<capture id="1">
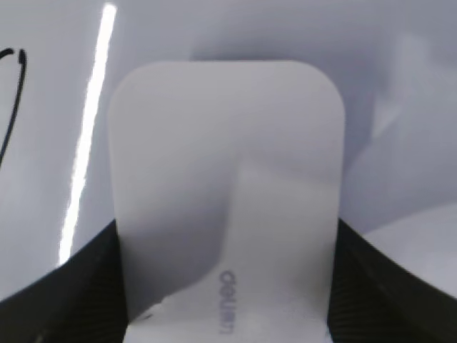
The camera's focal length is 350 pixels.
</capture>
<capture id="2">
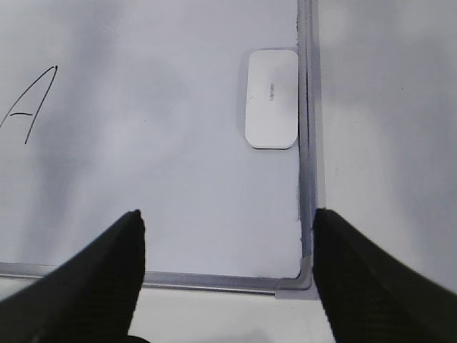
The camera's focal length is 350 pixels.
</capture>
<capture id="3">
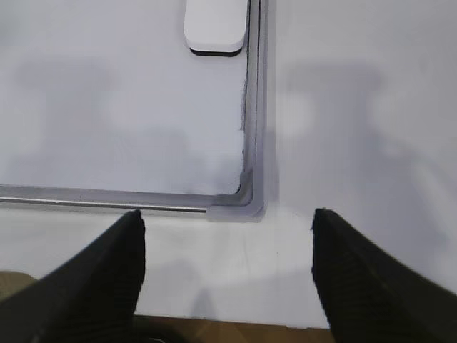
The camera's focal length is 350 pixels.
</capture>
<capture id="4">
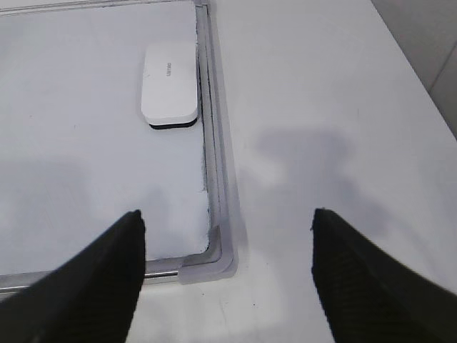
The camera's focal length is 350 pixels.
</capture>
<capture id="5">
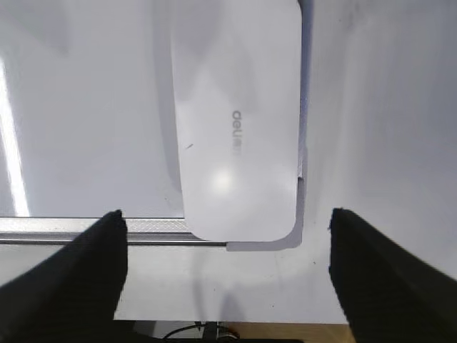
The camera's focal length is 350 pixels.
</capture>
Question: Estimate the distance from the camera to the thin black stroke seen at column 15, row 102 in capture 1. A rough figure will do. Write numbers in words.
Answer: Fifteen centimetres

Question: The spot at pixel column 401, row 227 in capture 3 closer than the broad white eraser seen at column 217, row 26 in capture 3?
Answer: Yes

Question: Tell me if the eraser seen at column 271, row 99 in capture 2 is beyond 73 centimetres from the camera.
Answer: No

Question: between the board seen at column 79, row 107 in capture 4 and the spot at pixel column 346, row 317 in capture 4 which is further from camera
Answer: The board seen at column 79, row 107 in capture 4

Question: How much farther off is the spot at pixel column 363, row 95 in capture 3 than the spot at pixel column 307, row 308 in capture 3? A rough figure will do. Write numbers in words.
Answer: Eight centimetres

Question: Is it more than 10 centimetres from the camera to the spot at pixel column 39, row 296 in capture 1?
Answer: No

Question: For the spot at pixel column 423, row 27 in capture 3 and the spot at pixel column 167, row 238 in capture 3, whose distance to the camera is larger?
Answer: The spot at pixel column 423, row 27 in capture 3

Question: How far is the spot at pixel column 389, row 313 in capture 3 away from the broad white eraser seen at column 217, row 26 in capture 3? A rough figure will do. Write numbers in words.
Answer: Thirty-three centimetres

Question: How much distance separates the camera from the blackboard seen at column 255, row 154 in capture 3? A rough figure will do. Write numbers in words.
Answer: Thirty-two centimetres

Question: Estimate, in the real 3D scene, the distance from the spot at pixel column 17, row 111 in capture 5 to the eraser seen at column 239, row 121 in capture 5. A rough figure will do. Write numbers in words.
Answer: Fourteen centimetres

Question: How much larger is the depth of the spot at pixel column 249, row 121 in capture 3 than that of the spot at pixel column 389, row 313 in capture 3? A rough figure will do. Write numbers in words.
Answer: Twenty-six centimetres

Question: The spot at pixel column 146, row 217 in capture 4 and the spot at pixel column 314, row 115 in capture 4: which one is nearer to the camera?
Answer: The spot at pixel column 146, row 217 in capture 4

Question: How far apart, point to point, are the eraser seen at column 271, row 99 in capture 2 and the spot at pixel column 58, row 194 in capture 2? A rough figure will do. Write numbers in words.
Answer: Twenty-nine centimetres

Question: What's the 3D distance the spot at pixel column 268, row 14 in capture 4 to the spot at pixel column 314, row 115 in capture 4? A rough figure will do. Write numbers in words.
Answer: Twenty-one centimetres

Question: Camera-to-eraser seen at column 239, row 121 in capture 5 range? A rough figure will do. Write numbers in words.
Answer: Eighteen centimetres

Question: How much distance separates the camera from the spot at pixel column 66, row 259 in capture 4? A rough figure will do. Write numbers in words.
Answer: Thirty-one centimetres

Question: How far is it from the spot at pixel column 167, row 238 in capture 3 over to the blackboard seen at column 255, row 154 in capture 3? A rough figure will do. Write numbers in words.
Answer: Eleven centimetres

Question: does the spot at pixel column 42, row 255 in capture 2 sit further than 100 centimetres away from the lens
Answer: No

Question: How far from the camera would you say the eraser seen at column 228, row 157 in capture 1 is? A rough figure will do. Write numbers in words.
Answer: Nine centimetres

